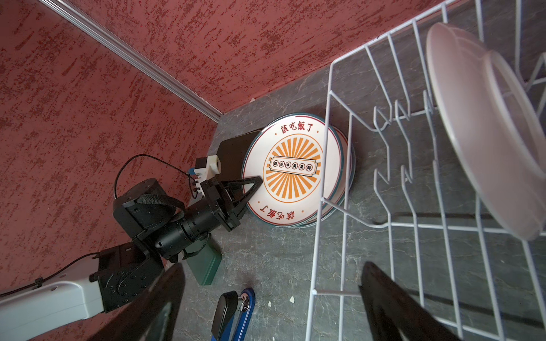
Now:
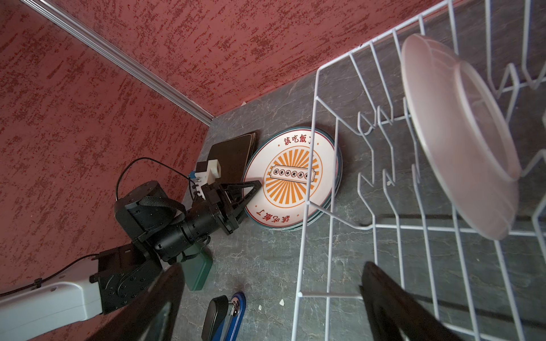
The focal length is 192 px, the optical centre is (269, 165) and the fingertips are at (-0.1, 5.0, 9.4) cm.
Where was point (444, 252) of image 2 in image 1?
[465, 252]
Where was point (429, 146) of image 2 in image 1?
[459, 140]
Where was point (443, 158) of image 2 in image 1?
[473, 153]
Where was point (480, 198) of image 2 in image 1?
[513, 196]
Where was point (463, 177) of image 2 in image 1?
[495, 173]
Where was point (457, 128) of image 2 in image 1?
[488, 121]
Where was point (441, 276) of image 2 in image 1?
[461, 277]
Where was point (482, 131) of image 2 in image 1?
[516, 125]
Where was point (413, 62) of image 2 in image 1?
[440, 51]
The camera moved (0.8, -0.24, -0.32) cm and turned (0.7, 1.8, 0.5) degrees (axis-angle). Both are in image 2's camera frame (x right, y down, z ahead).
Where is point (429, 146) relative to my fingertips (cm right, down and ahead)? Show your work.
In image 1: (459, 140)
Lens distortion: small
With the camera's turn undone = (459, 140) rotated by (-0.7, -1.8, -0.5) degrees = (447, 142)
Parallax in x = 447 - 429 = 18 px
Pixels from centre = 447 - 269 = 178 px
Depth = (focal length * move right - pixels from centre * move ahead) / parallax = (192 * 0.8 - 178 * (-0.32)) / 18 = (153.6 - (-56.96)) / 18 = 210.56 / 18 = 11.7 cm
Right of the camera = (x - centre x) * depth / focal length = (429 - 269) * 11.7 / 192 = 9.8 cm
Down from the camera = (y - centre y) * depth / focal length = (146 - 165) * 11.7 / 192 = -1.2 cm
Offset = (right, down, depth) - fingertips = (9.8, -1.2, 11.7) - (-0.1, 5.0, 9.4) = (9.9, -6.2, 2.3) cm
Would the fingertips close on that exact spot? no
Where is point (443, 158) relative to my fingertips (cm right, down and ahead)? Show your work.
In image 1: (473, 153)
Lens distortion: small
With the camera's turn undone = (473, 153) rotated by (-0.7, -1.8, -0.5) degrees = (460, 154)
Parallax in x = 460 - 443 = 17 px
Pixels from centre = 460 - 269 = 191 px
Depth = (focal length * move right - pixels from centre * move ahead) / parallax = (192 * 0.8 - 191 * (-0.32)) / 17 = (153.6 - (-61.12)) / 17 = 214.72 / 17 = 12.6 cm
Right of the camera = (x - centre x) * depth / focal length = (443 - 269) * 12.6 / 192 = 11.4 cm
Down from the camera = (y - centre y) * depth / focal length = (158 - 165) * 12.6 / 192 = -0.5 cm
Offset = (right, down, depth) - fingertips = (11.4, -0.5, 12.6) - (-0.1, 5.0, 9.4) = (11.5, -5.5, 3.2) cm
Would the fingertips close on that exact spot? no
